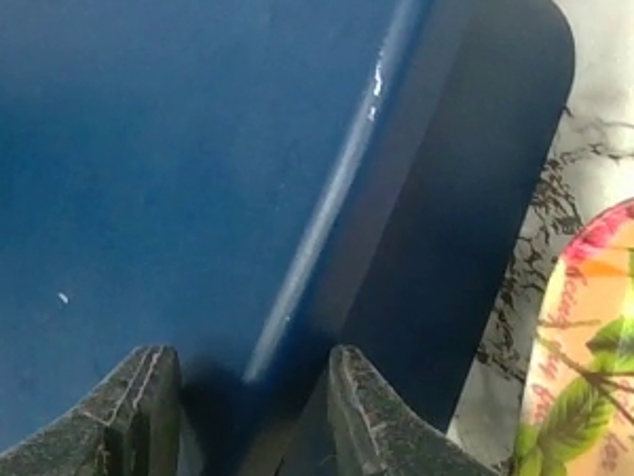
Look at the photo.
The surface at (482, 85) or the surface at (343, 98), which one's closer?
The closer one is the surface at (343, 98).
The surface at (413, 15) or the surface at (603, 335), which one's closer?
The closer one is the surface at (413, 15).
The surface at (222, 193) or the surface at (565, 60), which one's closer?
The closer one is the surface at (222, 193).
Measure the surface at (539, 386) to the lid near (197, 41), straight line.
About 9.4 cm, straight-line.
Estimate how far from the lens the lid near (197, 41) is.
Roughly 16.2 cm from the viewpoint.
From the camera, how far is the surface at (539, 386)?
It's 15.9 cm away.
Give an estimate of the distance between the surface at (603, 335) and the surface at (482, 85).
It's about 5.4 cm.
